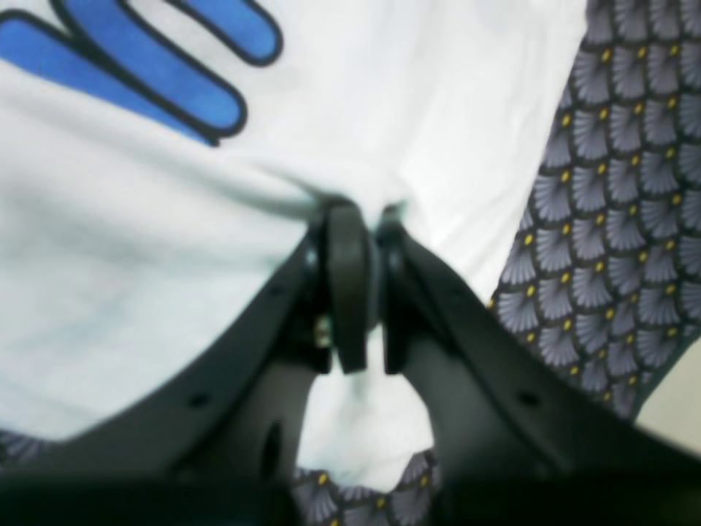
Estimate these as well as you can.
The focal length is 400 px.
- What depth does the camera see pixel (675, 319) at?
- 24.6 centimeters.
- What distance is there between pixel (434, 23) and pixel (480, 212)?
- About 8.1 centimeters.
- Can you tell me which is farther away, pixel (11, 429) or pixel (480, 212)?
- pixel (480, 212)
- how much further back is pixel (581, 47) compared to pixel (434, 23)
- Pixel (581, 47) sits 3.1 centimeters further back.
